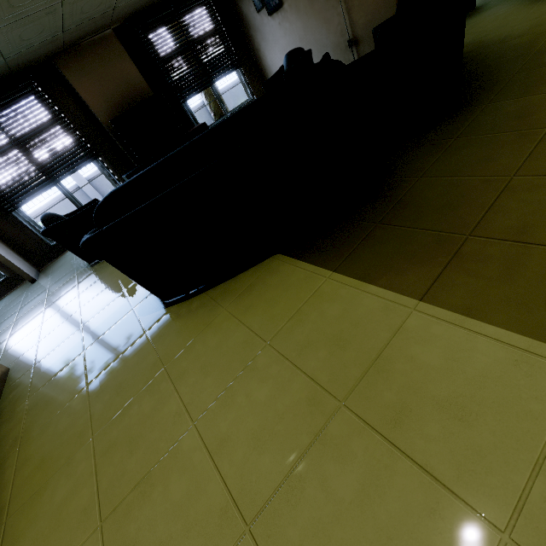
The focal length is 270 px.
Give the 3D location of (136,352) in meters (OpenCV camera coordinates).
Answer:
(-0.95, 0.56, 1.91)

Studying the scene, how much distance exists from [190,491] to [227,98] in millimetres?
15507

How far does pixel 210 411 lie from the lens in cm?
128

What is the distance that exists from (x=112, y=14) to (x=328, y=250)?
255 inches

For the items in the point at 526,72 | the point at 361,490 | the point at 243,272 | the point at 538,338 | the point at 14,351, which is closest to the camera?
the point at 361,490

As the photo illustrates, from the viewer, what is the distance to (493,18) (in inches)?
147

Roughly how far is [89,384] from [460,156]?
9.72 feet

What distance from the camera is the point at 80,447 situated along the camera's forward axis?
1.50m

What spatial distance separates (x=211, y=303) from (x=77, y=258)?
14.4 ft

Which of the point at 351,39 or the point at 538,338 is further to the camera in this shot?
the point at 351,39

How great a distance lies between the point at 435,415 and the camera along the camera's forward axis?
87 cm

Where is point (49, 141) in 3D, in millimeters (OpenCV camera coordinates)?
(-4409, -2595, 5375)

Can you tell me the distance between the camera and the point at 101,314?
8.75 feet

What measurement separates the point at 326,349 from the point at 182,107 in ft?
24.1

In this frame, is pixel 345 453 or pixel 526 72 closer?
pixel 345 453

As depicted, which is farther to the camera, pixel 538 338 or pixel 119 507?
pixel 119 507

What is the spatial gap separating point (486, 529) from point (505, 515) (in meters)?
0.06

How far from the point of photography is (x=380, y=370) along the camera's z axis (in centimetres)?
105

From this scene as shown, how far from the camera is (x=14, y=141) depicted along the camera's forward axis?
16.7 feet

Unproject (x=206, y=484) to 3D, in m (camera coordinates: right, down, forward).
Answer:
(-0.25, 0.81, 1.05)

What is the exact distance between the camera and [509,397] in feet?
2.69

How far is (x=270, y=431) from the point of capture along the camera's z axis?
1081mm

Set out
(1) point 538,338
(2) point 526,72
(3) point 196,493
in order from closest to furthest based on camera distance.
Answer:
(1) point 538,338
(3) point 196,493
(2) point 526,72
